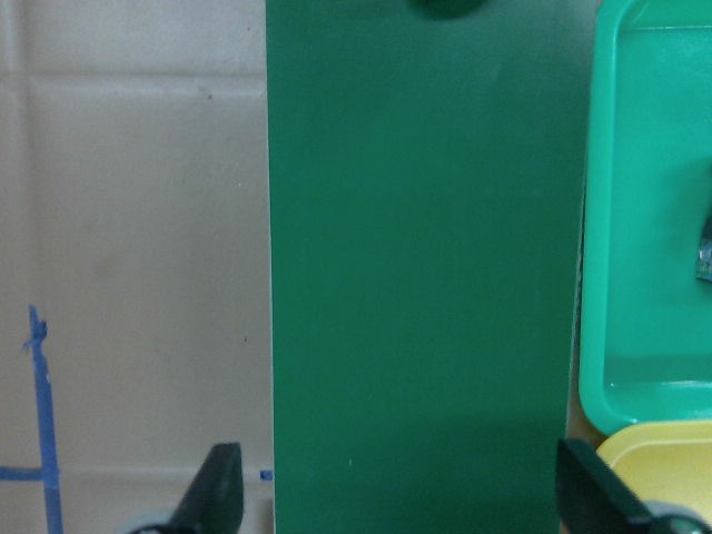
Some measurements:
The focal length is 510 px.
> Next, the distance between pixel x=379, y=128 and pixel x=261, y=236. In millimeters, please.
114 mm
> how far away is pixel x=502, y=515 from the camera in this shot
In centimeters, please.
26.5 cm
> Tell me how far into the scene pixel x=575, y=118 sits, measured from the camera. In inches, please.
9.2 in
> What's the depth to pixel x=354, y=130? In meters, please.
0.235 m
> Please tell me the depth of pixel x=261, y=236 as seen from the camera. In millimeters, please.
313 mm
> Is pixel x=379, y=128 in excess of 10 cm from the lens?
Yes
